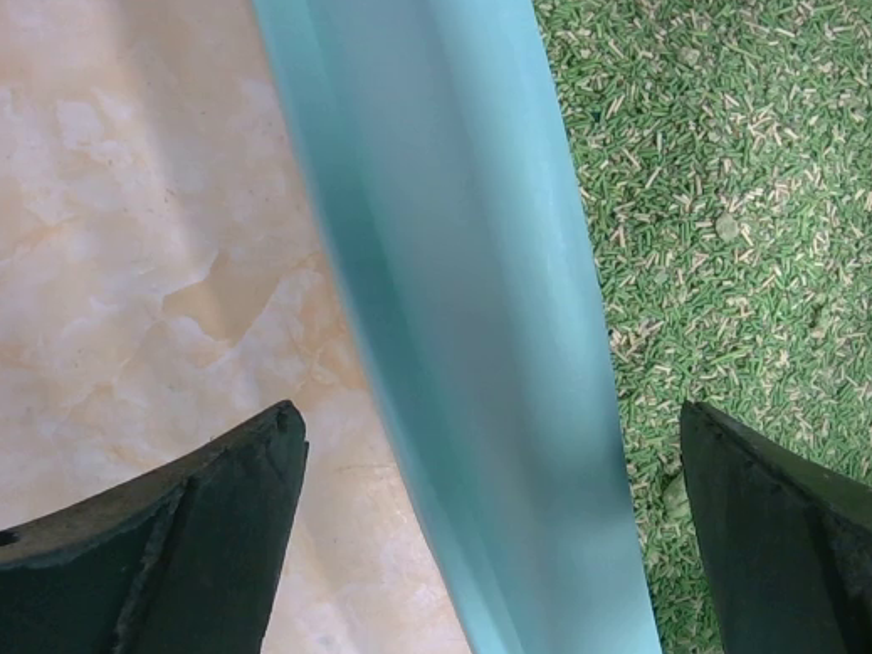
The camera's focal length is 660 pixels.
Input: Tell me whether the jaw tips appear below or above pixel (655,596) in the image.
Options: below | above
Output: above
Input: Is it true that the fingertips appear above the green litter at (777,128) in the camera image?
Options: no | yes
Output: no
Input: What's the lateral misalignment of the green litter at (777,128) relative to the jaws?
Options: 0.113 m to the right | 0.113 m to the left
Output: 0.113 m to the right
